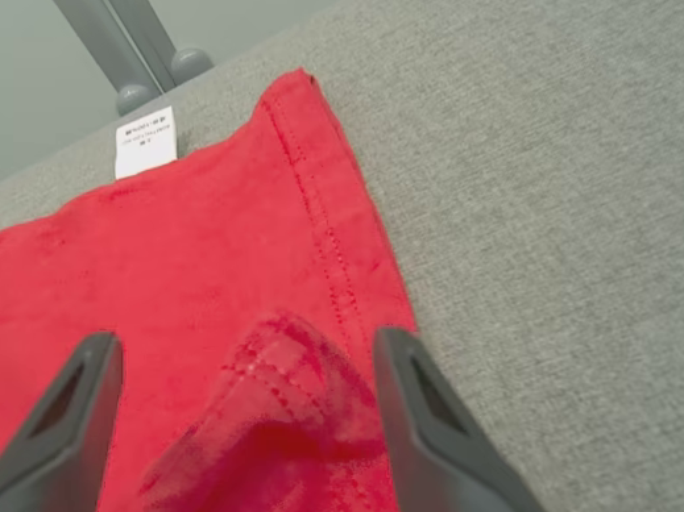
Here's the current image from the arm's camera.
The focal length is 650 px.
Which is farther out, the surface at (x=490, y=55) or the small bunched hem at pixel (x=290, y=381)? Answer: the surface at (x=490, y=55)
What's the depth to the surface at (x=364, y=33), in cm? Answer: 26.8 centimeters
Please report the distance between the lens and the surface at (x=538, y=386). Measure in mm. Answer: 144 millimeters
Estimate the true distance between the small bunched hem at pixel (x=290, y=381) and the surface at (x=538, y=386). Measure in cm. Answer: 5.2 centimeters
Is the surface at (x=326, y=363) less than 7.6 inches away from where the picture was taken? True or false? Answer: true
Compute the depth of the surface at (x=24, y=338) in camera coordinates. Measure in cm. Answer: 18.7 centimeters
